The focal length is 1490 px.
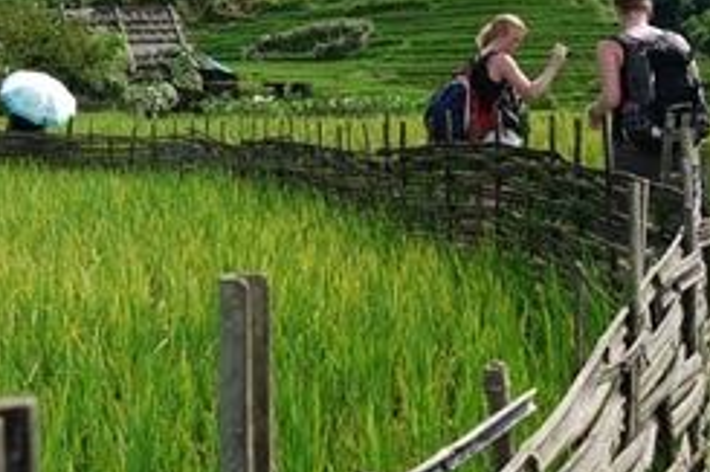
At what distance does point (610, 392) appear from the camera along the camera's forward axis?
9.80 feet

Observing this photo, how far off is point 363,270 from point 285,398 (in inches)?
84.8

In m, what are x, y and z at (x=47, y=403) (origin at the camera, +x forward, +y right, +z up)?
(3.19, -0.66, -0.36)

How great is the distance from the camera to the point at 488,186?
6.88 meters

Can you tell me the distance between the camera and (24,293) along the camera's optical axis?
4.73m

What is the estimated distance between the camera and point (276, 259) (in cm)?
555

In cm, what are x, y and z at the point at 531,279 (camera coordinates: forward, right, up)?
(585, 66, -16)

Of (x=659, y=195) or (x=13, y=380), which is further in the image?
(x=659, y=195)

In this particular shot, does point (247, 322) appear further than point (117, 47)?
No

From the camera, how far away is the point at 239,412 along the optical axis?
5.09 feet

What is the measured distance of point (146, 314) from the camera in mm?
4339

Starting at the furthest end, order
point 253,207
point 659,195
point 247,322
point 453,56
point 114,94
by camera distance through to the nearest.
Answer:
point 453,56 > point 114,94 > point 253,207 > point 659,195 > point 247,322

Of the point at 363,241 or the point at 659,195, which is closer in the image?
the point at 659,195

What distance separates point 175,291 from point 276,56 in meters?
48.1

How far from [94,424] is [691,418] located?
5.34 feet

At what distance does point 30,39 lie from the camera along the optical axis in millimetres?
28692

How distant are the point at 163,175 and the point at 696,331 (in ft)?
22.8

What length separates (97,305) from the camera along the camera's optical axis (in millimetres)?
4438

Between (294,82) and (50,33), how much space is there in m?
12.8

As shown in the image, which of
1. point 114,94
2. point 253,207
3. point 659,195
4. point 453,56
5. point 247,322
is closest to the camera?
point 247,322

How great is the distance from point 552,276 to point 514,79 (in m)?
1.99

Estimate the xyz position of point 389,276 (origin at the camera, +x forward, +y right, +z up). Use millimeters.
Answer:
(5215, 115, -137)

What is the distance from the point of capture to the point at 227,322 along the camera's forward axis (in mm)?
1502
